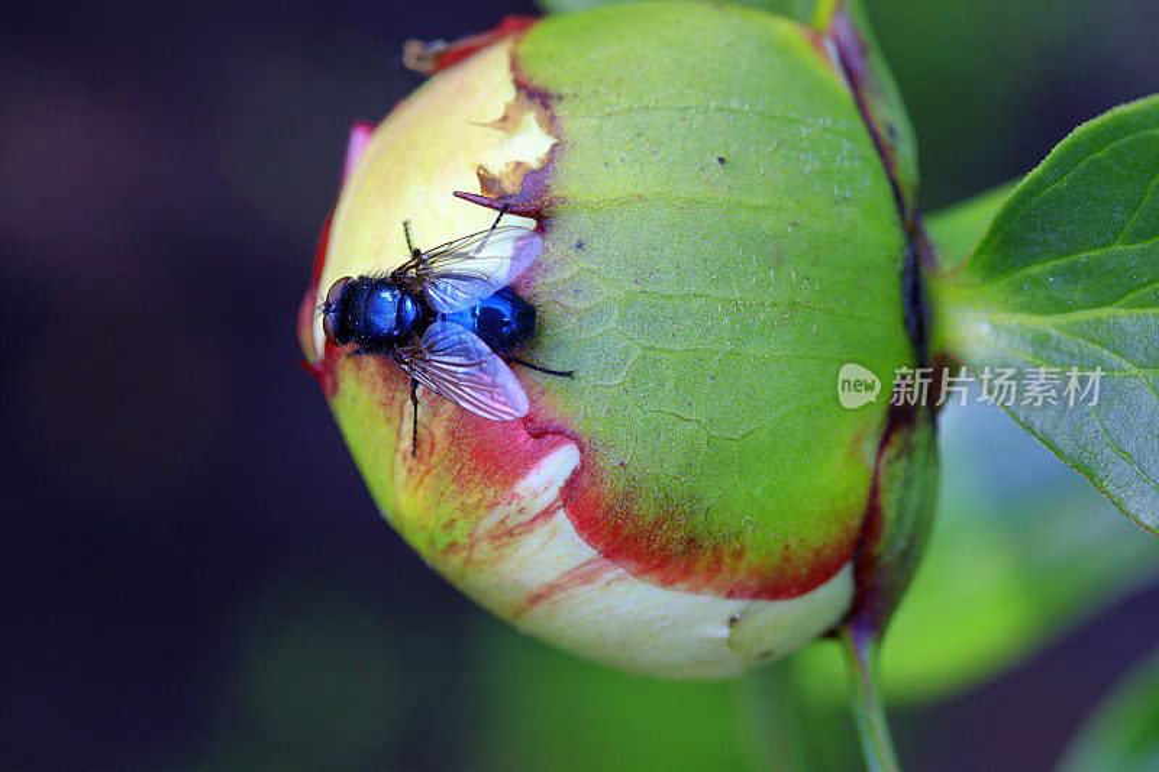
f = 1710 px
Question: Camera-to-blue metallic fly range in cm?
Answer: About 9.4 centimeters

